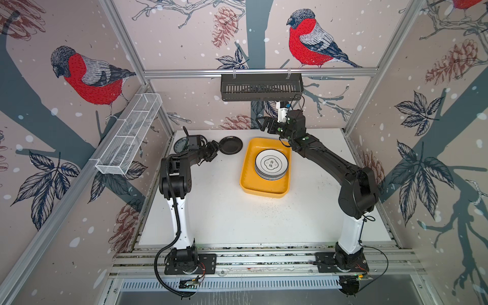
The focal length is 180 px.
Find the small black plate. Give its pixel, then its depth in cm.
(229, 145), 113.4 cm
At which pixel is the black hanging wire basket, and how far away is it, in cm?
(235, 87), 95.2 cm
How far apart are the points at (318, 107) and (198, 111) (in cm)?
75.0
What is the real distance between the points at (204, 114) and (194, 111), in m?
0.065
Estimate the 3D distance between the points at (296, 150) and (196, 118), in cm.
75.6
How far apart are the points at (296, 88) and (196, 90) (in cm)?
54.6
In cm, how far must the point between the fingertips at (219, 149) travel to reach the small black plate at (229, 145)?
7.3
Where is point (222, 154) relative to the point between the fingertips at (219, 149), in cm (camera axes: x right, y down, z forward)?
1.6, 2.6, 0.3
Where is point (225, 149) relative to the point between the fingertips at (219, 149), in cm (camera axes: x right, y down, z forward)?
2.7, -0.1, 2.1
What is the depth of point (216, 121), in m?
1.217
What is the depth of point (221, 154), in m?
1.097
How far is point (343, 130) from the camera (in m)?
1.256
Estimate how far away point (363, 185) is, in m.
0.556
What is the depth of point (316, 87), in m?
1.041
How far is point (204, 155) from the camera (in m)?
0.956
